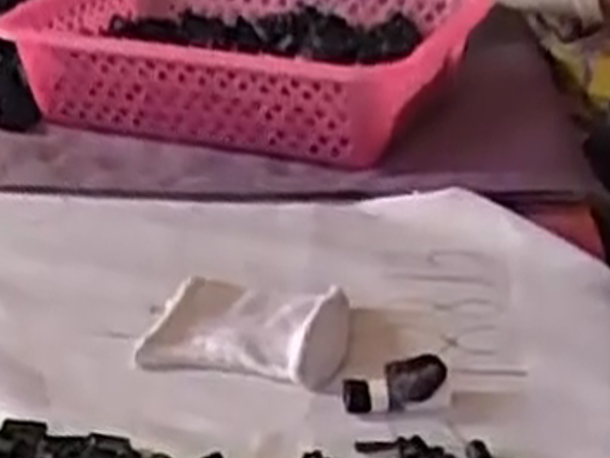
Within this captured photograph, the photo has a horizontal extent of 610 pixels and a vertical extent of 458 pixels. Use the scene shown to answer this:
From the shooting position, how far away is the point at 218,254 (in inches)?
27.01

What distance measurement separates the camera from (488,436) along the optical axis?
552 millimetres

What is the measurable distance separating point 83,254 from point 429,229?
18.3 cm

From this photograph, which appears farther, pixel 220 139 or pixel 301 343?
pixel 220 139

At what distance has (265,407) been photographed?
58.1 cm

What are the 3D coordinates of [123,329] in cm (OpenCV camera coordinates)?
(-8.9, 4.9, 64.5)

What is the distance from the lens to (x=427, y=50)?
72.1 cm

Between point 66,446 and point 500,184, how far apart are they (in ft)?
0.908

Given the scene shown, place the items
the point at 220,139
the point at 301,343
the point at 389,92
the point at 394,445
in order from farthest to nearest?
the point at 220,139 → the point at 389,92 → the point at 301,343 → the point at 394,445

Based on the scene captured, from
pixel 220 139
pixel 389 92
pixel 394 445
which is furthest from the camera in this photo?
pixel 220 139

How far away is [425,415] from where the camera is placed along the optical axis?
1.860 ft

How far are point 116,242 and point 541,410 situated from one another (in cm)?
26.0

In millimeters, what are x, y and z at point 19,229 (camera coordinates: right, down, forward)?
(-160, 0, 732)

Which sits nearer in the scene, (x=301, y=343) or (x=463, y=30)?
(x=301, y=343)

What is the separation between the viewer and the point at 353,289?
643mm

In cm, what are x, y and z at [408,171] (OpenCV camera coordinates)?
(5.6, -3.1, 72.3)

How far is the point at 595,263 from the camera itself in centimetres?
63.1

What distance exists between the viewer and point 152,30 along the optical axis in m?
0.848

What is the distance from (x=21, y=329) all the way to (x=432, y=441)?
0.219 metres

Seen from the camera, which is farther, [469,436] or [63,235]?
[63,235]

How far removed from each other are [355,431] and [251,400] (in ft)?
0.169

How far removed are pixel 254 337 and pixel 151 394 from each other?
5.9 centimetres

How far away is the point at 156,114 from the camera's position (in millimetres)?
789
